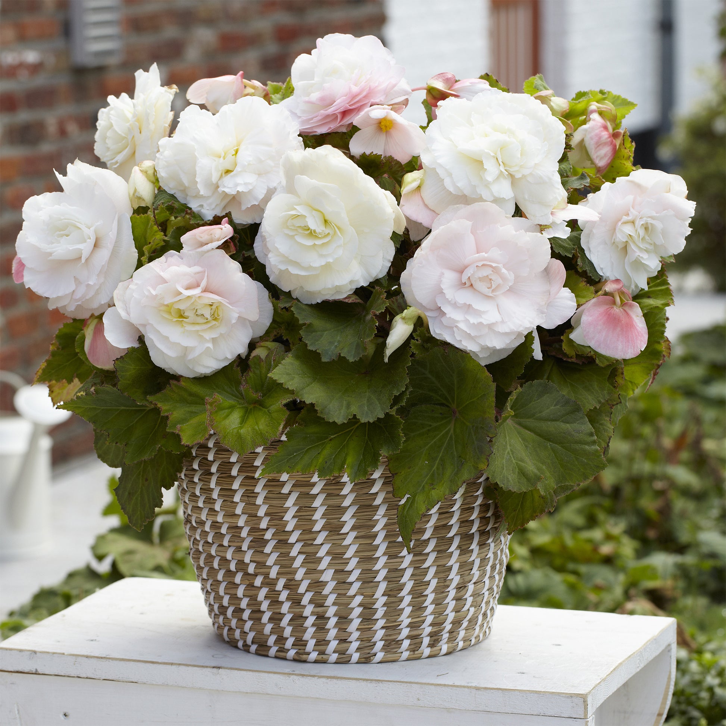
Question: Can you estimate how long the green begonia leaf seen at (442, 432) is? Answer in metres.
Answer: ~0.14 m

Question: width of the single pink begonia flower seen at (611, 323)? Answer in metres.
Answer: ~0.05 m

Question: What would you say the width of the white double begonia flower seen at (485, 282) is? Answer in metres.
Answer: ~0.12 m

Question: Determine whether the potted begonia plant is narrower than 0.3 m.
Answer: No

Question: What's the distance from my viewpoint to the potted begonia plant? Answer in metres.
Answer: ~1.19 m

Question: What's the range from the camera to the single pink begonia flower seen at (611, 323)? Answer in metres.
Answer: ~1.21 m

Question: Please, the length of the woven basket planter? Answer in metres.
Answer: ~0.24 m

